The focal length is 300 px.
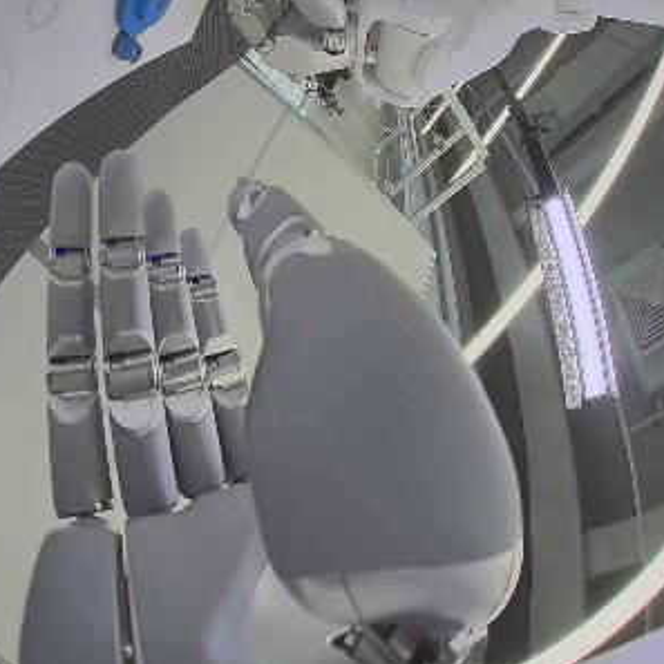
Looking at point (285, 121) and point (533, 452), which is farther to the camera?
point (533, 452)

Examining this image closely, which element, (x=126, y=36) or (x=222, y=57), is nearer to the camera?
(x=126, y=36)

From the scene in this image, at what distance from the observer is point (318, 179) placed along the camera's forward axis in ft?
4.374

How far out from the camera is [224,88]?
3.481ft

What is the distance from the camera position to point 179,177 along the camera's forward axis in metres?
1.075

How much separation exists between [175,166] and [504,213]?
3.107 m

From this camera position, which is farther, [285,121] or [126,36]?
[285,121]

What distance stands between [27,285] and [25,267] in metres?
0.046

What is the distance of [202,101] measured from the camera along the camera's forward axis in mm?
1042

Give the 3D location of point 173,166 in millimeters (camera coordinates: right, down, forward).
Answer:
(-643, -548, 1050)

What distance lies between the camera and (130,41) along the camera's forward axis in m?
0.161

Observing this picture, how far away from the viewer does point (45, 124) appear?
13.7 centimetres

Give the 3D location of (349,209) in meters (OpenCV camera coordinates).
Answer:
(0.094, -0.471, 1.412)

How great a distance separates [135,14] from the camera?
14.3 centimetres

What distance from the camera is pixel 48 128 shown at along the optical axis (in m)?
0.144

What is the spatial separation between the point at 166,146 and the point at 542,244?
130.9cm

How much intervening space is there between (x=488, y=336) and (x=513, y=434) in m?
0.970
